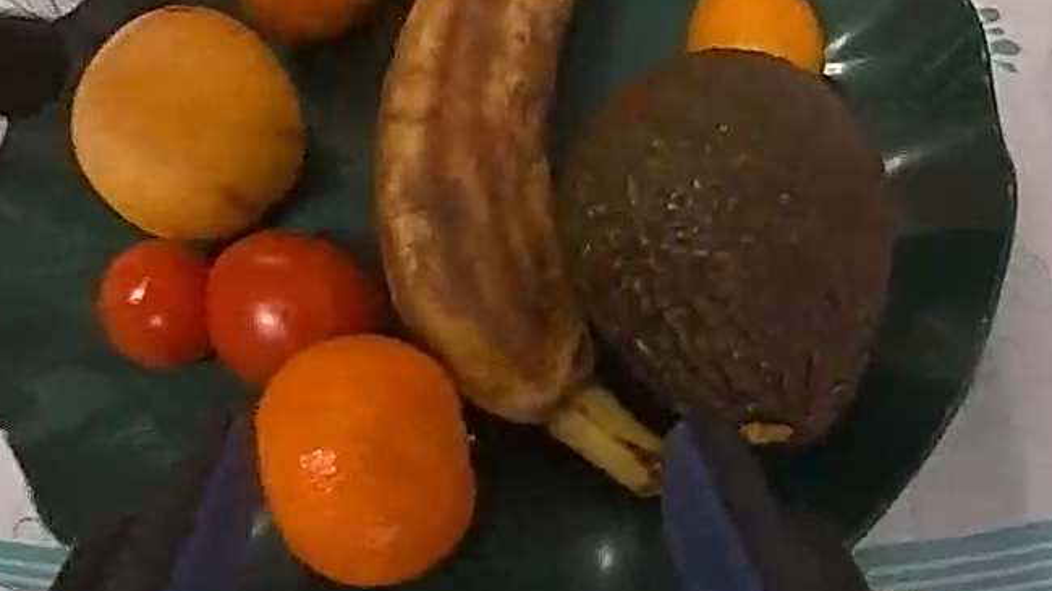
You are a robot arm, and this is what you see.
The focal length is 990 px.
In which direction, rightward or leftward from the camera, would a sideways sweep of the yellow round fruit located at [188, 123] bring it into contact with the avocado?
rightward
Which border of the image, right or left, is nearer to the avocado?
right
Which side of the yellow round fruit located at [188, 123] needs a block so the brown banana can't slide sideways into it, left or right, from the camera's view?
right
Would the dark green scalloped plate located at [926, 141] get closer to the centre if the camera's view shifted right?
yes
Which way, left or right, should you tell someone standing behind the camera and facing the same way to turn so the dark green scalloped plate located at [926, 141] is straight ahead?
right
